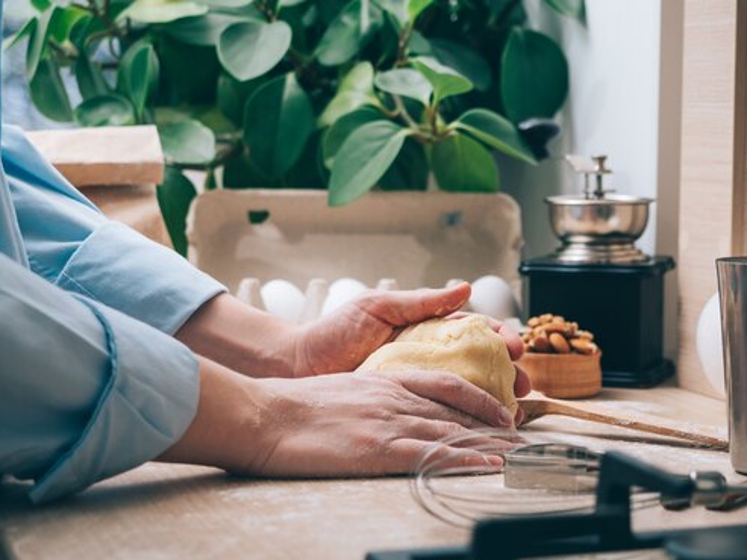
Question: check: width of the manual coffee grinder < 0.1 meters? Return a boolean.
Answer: false

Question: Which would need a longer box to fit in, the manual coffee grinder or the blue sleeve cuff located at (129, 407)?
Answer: the manual coffee grinder

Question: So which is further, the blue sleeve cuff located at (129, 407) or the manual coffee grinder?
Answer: the manual coffee grinder

